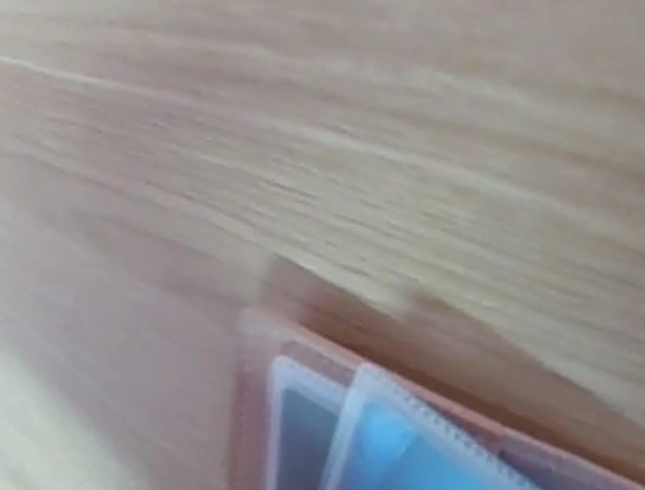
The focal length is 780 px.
When the spot at pixel (x=185, y=364) and the spot at pixel (x=386, y=116) are compared by camera distance, the farther is the spot at pixel (x=185, y=364).
When the spot at pixel (x=11, y=46) and the spot at pixel (x=293, y=487) are compared by camera distance, the farther is the spot at pixel (x=11, y=46).
When the spot at pixel (x=52, y=474) and the spot at pixel (x=552, y=163) are compared by camera distance, the farther is the spot at pixel (x=52, y=474).
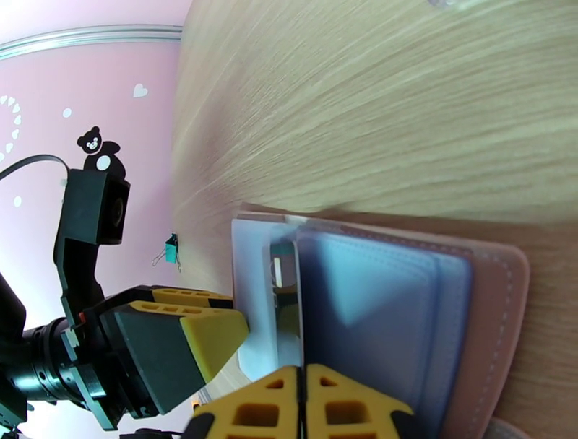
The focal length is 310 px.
When the spot at pixel (x=373, y=211) and the spot at pixel (x=423, y=345) are compared by camera distance, the farther is the spot at pixel (x=373, y=211).
When the spot at pixel (x=378, y=380) and the spot at pixel (x=182, y=379) are compared by camera distance, the farther is the spot at pixel (x=182, y=379).
When the spot at pixel (x=416, y=235) and the spot at pixel (x=191, y=321) are compared by camera distance, the farther is the spot at pixel (x=191, y=321).
